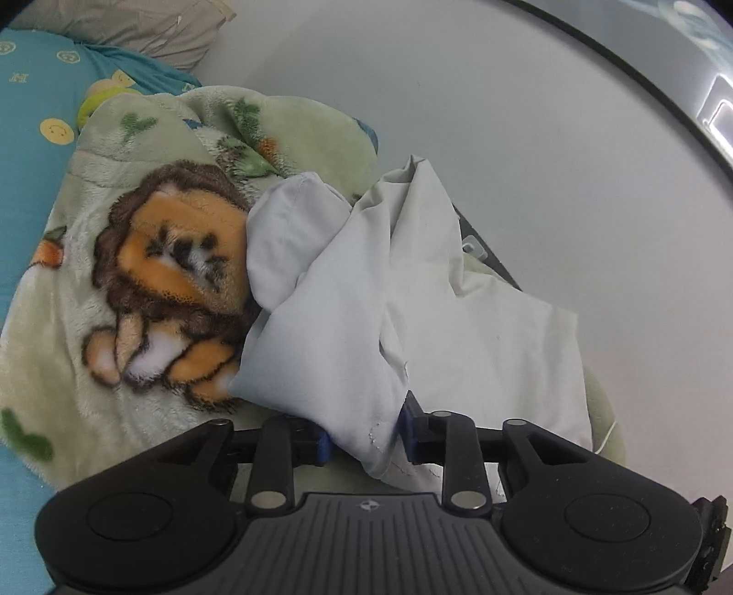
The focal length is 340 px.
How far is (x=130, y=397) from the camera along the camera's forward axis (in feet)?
0.51

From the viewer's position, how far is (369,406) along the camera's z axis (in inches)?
5.00

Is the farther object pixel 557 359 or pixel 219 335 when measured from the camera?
pixel 557 359

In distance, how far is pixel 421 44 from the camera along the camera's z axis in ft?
2.13

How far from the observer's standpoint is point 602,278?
19.21 inches

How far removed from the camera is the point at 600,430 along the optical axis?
314mm

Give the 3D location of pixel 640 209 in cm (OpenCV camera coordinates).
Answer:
(48.1, -19.7, 44.1)

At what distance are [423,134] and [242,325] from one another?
0.66 meters

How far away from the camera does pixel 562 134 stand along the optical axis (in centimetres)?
50.9

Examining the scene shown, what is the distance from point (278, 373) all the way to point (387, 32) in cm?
100.4

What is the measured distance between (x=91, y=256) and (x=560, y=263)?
2.075ft

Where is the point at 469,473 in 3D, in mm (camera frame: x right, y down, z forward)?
(23, 35, 71)

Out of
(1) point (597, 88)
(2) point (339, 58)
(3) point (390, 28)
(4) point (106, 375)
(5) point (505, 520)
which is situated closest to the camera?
(5) point (505, 520)

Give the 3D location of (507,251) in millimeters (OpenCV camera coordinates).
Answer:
(250, -126, 577)

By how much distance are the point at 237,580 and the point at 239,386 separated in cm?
9.2

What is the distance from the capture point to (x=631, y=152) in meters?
0.44

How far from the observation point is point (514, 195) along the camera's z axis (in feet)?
1.86

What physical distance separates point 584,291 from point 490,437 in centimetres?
53.5

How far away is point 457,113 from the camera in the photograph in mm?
617

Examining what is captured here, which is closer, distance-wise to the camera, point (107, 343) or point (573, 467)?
point (573, 467)

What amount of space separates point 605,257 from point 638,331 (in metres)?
0.14

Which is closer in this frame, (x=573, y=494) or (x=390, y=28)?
(x=573, y=494)

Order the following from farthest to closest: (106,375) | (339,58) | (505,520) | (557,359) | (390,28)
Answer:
(339,58) → (390,28) → (557,359) → (106,375) → (505,520)
